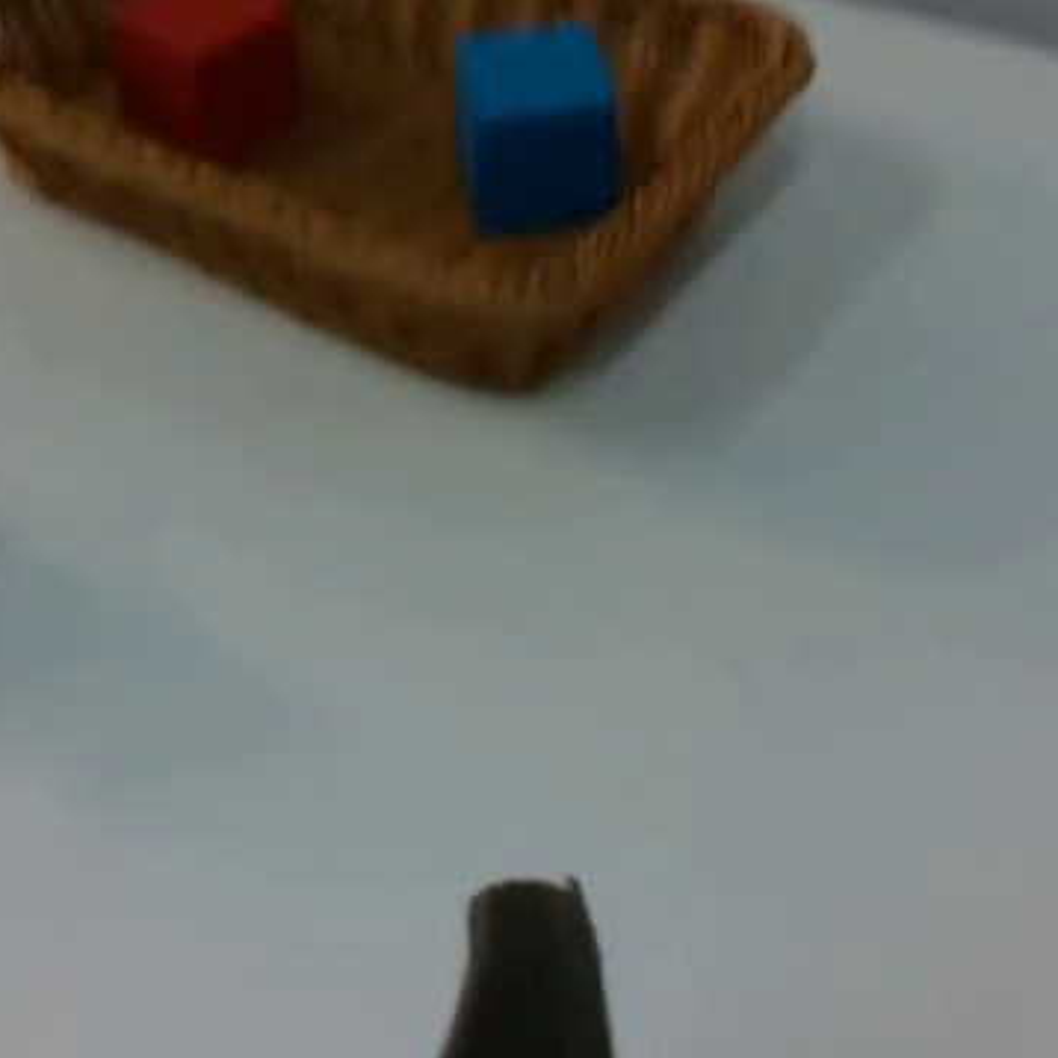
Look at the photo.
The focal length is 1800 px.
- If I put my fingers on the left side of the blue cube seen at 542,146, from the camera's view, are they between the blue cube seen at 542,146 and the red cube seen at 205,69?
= yes
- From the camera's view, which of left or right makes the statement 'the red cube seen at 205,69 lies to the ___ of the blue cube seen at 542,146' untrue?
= right
